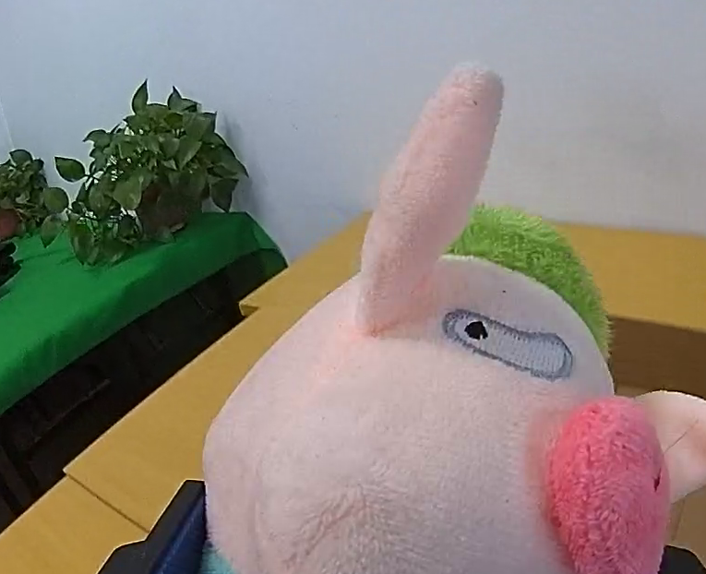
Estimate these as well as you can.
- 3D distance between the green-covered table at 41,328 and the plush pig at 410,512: 44.0 in
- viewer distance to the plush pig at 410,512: 2.7 in
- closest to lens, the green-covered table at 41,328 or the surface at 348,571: the surface at 348,571
